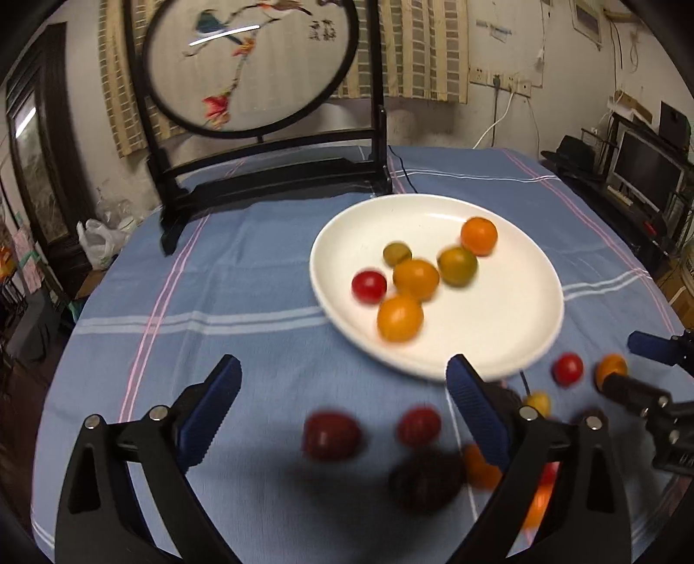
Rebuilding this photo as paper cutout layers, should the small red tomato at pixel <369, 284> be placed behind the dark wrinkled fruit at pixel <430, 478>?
yes
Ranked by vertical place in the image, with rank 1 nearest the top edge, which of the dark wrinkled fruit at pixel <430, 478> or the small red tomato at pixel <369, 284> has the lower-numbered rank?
the small red tomato
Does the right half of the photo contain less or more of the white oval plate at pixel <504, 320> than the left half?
more
